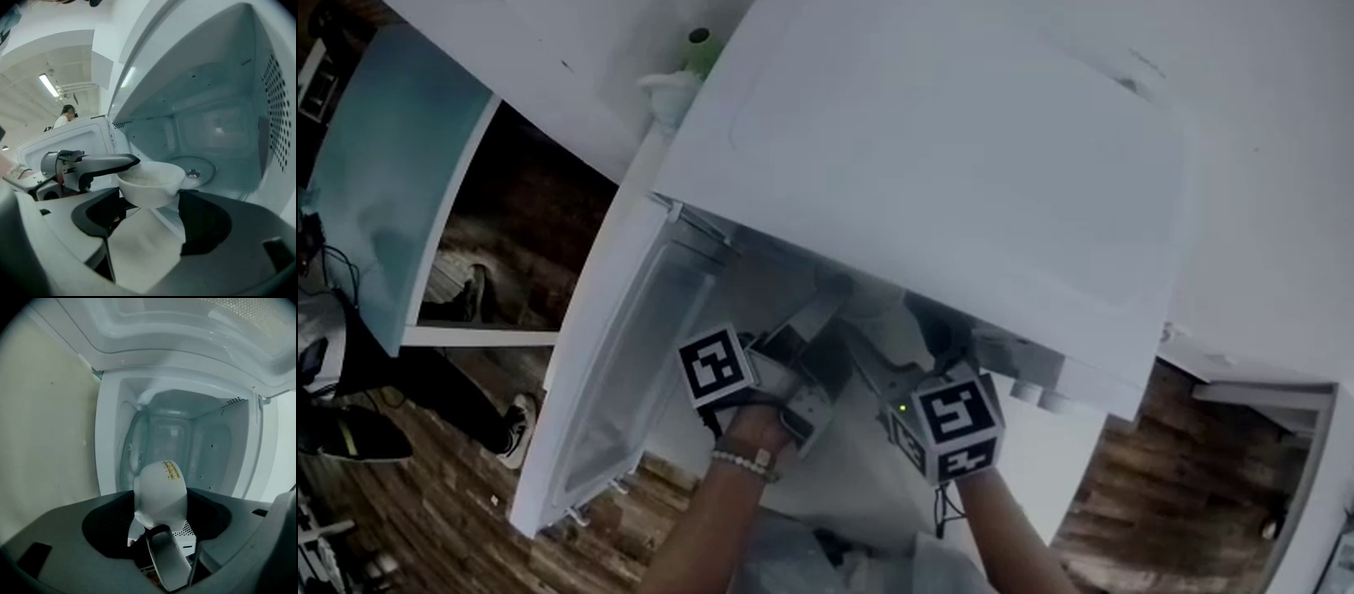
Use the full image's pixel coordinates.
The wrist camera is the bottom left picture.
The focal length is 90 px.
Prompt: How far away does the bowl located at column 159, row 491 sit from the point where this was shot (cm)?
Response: 7.6 centimetres

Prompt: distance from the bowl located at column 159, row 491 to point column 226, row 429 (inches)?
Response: 6.1 inches

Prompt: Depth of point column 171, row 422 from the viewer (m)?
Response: 0.325 metres

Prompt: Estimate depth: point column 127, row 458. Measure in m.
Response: 0.140 metres

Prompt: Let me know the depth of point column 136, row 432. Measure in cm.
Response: 16.8 centimetres

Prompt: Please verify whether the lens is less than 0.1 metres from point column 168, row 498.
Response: Yes

